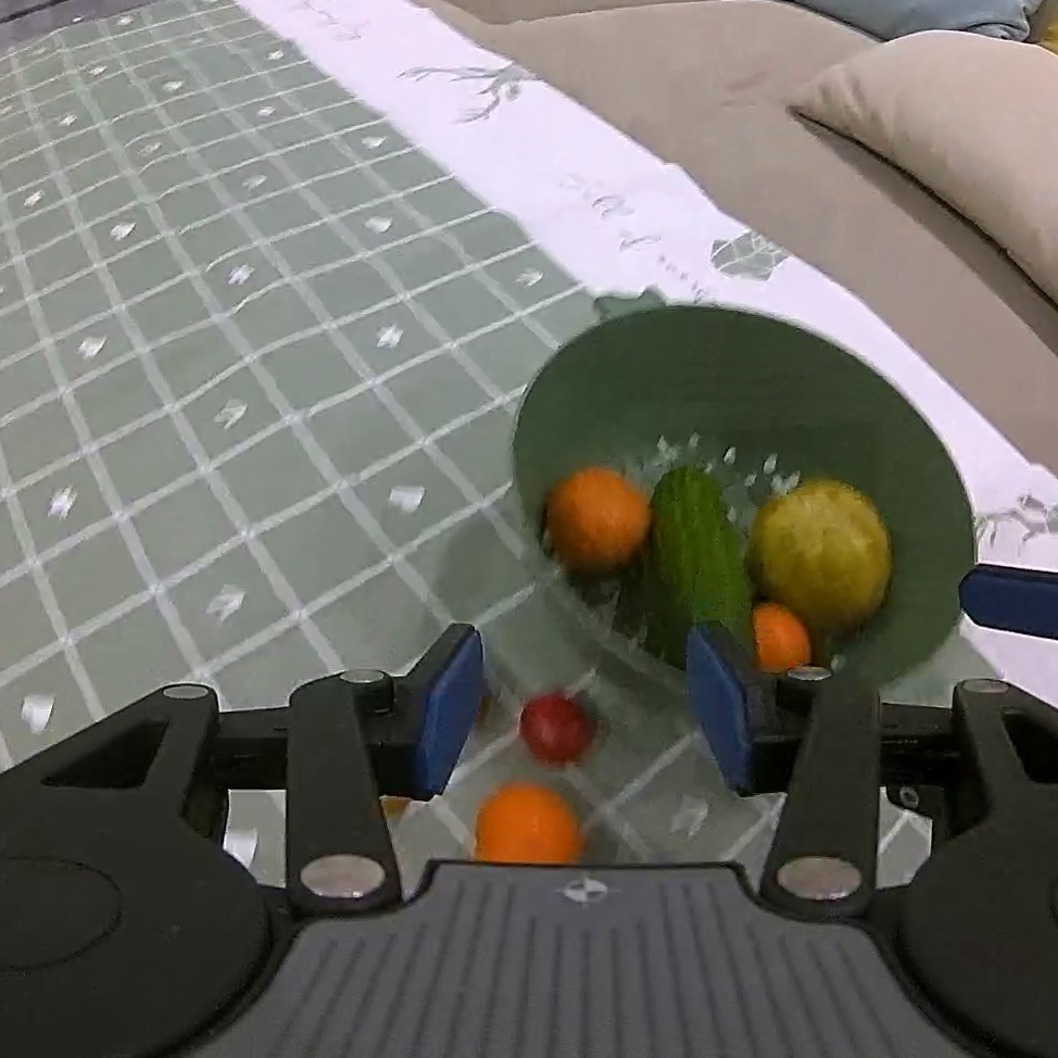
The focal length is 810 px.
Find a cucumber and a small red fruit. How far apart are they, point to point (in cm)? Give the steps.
Cucumber: pixel (692, 565), depth ~ 30.5 cm
Small red fruit: pixel (554, 725), depth ~ 29.5 cm
Gap across the image ~ 8.0 cm
Depth gap = 30.5 - 29.5 = 1.0 cm
Total distance = sqrt(gap across the image**2 + depth gap**2) = sqrt(8.0**2 + 1.0**2) = 8.1 cm
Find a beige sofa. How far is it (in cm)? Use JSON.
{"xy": [833, 198], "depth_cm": 60.3}
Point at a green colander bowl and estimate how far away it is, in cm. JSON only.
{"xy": [860, 405], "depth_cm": 36.9}
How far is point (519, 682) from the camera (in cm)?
32.5
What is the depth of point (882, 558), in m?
0.33
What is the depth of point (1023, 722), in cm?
8.4
